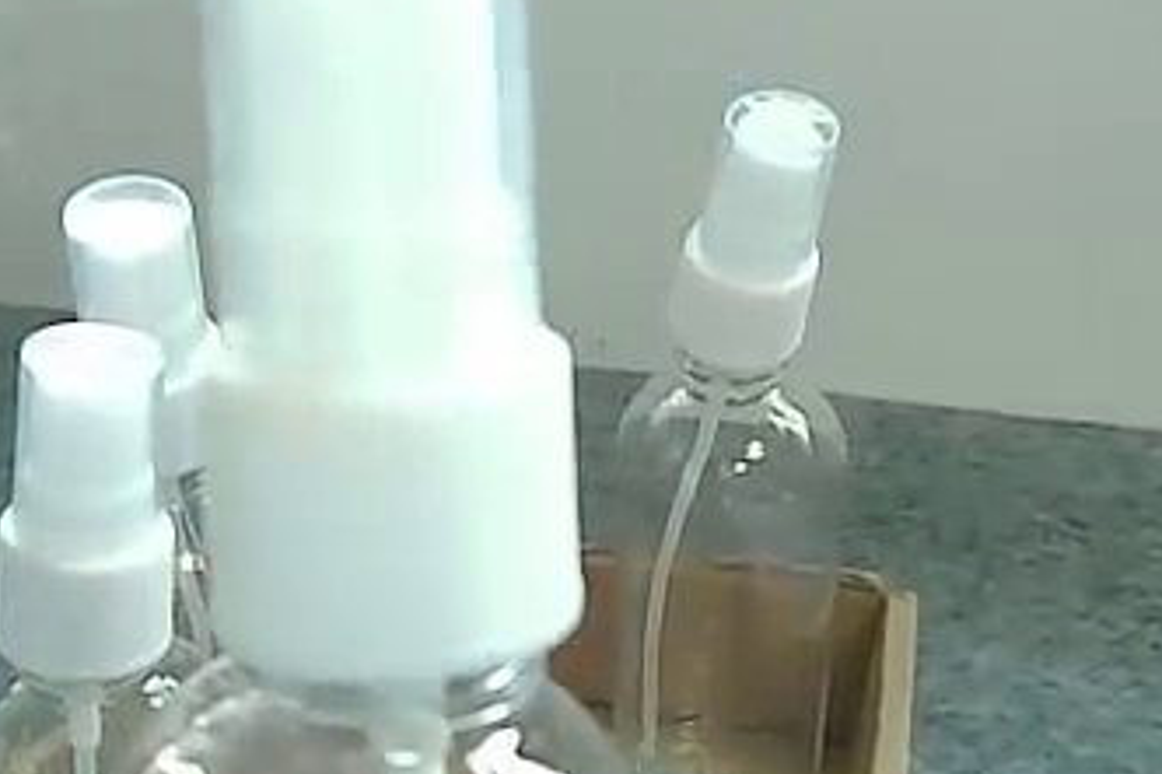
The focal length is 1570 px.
For the white spray top fitted located at 740,306, the width is 0.7in.
Along its longest axis, the white spray top fitted located at 740,306 measures 1.8in.
